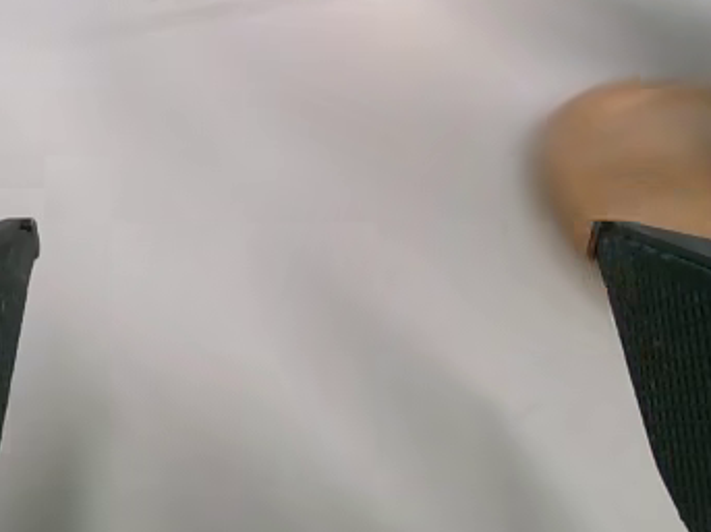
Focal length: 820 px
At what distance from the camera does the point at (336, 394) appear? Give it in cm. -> 17.4 cm from the camera.
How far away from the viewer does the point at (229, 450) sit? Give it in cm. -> Roughly 16.0 cm.
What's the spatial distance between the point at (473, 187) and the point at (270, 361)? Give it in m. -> 0.094 m
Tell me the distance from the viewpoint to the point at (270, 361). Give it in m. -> Close to 0.178 m.
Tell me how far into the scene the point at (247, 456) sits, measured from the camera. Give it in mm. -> About 160 mm.
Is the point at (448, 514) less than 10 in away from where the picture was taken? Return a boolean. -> true
